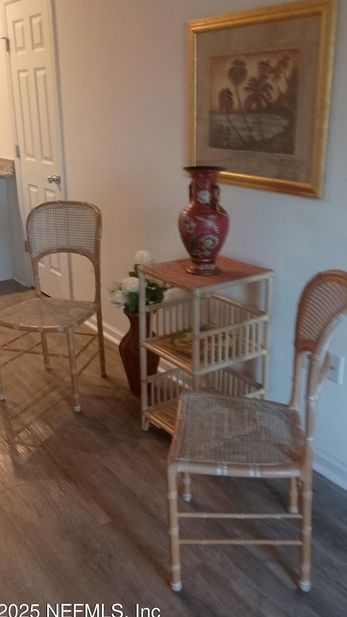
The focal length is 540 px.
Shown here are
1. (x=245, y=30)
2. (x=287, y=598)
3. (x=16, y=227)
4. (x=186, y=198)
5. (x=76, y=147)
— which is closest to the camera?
(x=287, y=598)

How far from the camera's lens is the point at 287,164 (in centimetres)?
198

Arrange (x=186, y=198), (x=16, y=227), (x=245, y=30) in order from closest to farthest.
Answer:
(x=245, y=30), (x=186, y=198), (x=16, y=227)

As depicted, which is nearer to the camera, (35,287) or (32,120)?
(35,287)

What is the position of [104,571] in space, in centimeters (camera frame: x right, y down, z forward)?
(-22, 83, 174)

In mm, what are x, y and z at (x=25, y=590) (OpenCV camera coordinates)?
(-451, 860, 1678)

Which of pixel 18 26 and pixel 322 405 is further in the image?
pixel 18 26

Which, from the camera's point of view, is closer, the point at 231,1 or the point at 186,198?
the point at 231,1

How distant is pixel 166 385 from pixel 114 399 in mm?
304

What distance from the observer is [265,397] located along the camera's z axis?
2.31 meters

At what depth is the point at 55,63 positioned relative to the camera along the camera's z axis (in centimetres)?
329

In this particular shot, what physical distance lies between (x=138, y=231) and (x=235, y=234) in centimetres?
78

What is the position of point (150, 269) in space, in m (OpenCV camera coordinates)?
(-0.09, -0.16, 2.18)

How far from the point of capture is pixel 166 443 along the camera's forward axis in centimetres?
239

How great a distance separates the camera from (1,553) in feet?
5.96

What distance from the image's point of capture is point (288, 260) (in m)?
2.10

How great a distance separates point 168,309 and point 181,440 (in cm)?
111

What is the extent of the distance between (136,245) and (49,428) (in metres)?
1.08

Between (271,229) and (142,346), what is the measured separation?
0.73 metres

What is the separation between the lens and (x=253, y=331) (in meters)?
2.19

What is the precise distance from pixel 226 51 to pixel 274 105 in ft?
1.12

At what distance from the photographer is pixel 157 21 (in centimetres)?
248

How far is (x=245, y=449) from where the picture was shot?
1599 millimetres
